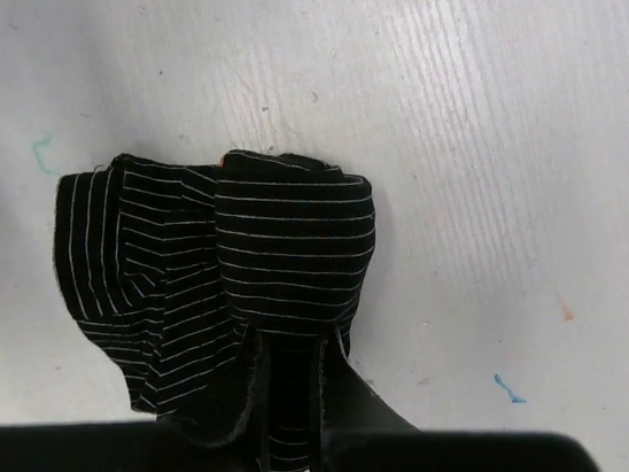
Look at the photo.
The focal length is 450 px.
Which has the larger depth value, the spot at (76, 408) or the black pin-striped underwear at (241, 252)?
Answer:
spot at (76, 408)
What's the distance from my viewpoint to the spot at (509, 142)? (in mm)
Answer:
149
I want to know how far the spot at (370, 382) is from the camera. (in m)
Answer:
0.092
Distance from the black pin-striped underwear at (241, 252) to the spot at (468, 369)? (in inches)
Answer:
3.8
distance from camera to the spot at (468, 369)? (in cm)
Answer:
16.3
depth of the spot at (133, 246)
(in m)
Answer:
0.147
